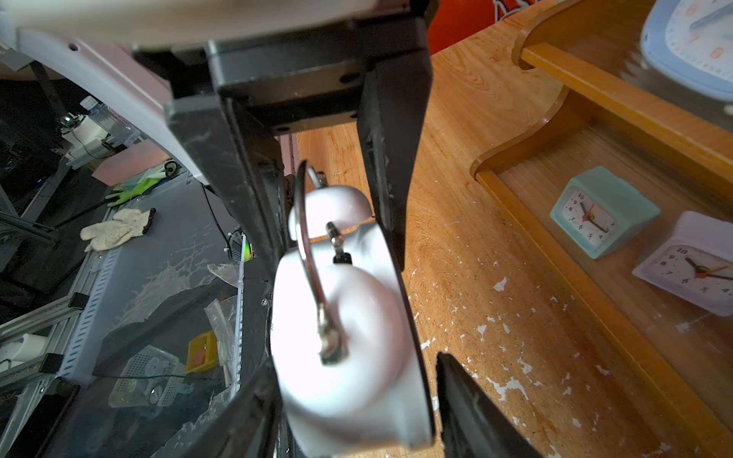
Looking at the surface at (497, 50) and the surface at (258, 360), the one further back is the surface at (497, 50).
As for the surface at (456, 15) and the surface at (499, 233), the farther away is the surface at (456, 15).
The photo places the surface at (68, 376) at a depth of 0.446 m.
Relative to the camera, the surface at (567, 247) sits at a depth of 0.289 m.
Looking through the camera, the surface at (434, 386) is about 0.260 m away.
